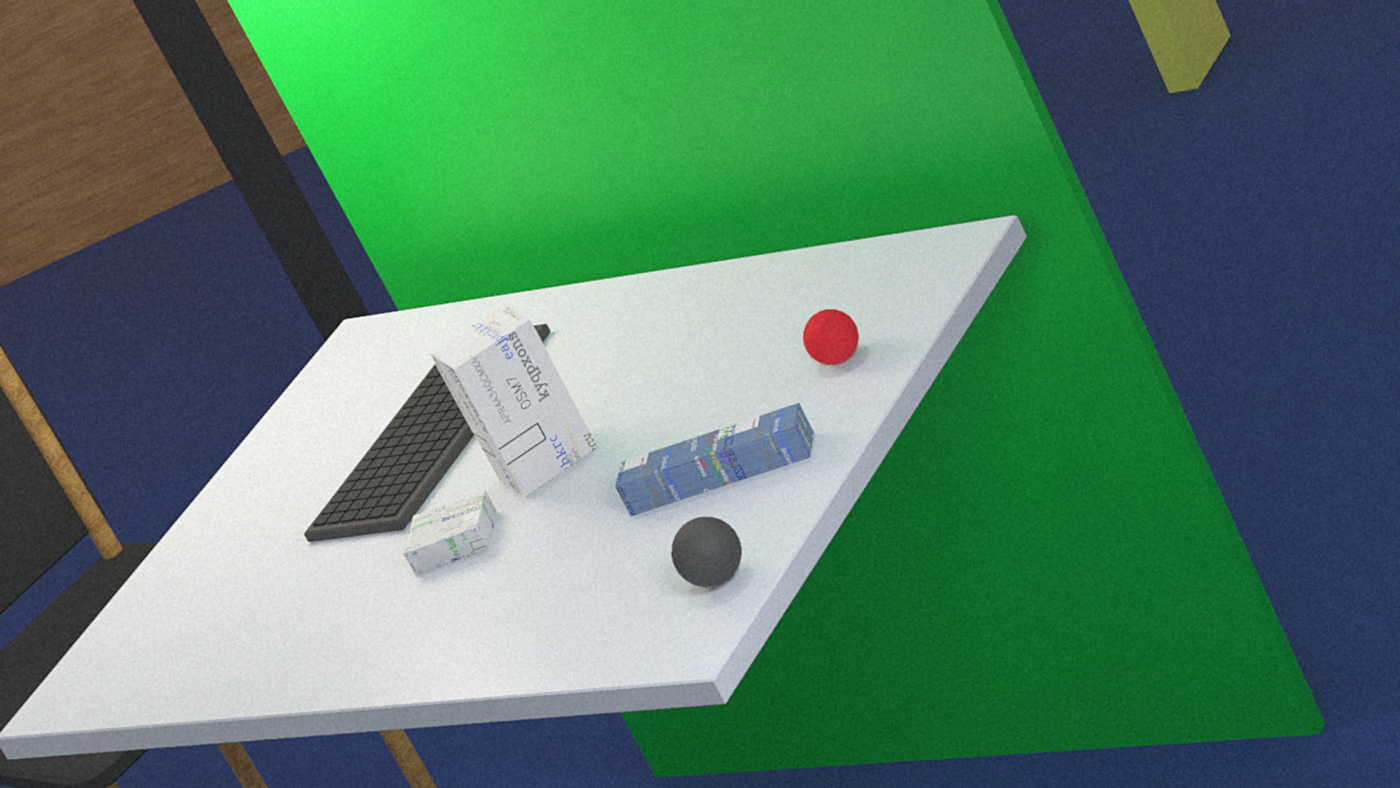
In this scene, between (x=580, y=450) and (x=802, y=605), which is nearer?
(x=580, y=450)

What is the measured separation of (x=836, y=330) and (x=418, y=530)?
1.551 ft

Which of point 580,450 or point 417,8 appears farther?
point 417,8

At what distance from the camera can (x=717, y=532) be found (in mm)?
3750

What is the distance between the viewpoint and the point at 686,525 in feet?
12.350

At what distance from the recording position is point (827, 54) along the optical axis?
4277 millimetres

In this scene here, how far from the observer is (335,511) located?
423.5 cm

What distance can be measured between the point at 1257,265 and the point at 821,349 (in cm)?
166.7

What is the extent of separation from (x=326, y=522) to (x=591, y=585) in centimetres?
44.1

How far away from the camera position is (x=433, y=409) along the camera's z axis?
4.342m

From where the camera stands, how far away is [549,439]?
4106 millimetres

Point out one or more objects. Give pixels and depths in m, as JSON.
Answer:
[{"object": "ball", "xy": [706, 551], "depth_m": 3.742}, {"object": "keyboard", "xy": [400, 464], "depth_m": 4.265}]

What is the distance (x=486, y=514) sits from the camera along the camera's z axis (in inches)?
160.49

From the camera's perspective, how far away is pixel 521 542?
13.223ft

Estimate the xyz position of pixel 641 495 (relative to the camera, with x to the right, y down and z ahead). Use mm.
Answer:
(-58, 100, 3960)

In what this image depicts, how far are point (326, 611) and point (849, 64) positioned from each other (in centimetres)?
80.6

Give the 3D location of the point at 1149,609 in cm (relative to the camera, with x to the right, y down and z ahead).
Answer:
(51.0, 24.5, 456.5)

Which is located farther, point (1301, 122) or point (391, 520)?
point (1301, 122)
